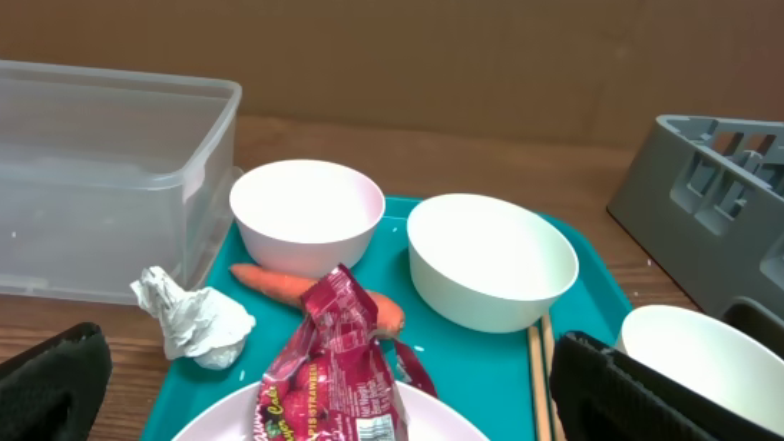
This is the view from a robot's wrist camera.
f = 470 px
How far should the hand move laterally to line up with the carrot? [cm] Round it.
left 3 centimeters

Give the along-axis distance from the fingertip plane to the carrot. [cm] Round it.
18 centimeters

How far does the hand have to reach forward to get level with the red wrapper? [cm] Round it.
8 centimeters

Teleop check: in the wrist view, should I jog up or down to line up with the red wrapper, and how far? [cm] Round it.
down 12 centimeters

